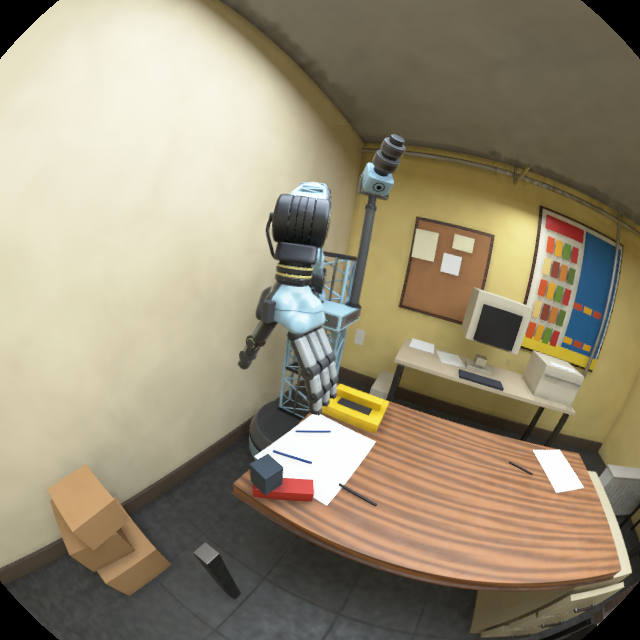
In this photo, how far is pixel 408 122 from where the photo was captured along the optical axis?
1.543m

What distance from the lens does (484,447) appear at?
791mm

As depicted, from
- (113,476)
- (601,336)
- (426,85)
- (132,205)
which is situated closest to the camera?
(132,205)

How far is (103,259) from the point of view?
61.7 centimetres

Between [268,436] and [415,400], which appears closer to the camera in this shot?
[268,436]

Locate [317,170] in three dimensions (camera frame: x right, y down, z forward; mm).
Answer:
(-19, -1119, 1633)

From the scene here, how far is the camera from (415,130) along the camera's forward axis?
1.646m

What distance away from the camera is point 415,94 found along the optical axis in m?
1.121

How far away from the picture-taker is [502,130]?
1123 millimetres

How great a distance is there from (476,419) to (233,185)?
2957 mm

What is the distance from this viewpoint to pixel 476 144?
1501mm

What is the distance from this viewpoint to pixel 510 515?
0.450 metres

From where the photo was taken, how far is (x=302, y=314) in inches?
14.51

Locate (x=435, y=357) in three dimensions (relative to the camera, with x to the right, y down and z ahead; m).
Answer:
(0.920, 0.299, 1.824)

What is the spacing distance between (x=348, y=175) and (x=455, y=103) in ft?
4.044

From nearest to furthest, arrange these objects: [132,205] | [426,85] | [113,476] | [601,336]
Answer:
[132,205] → [113,476] → [426,85] → [601,336]

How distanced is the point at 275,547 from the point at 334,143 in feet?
9.173

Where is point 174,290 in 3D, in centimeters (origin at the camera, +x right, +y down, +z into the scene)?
(-63.0, -12.8, 94.7)

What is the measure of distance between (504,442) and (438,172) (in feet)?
7.581

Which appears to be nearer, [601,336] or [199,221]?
[199,221]

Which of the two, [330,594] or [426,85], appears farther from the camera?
[426,85]

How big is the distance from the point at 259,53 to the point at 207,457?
2442 mm

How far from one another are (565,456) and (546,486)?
0.332 m
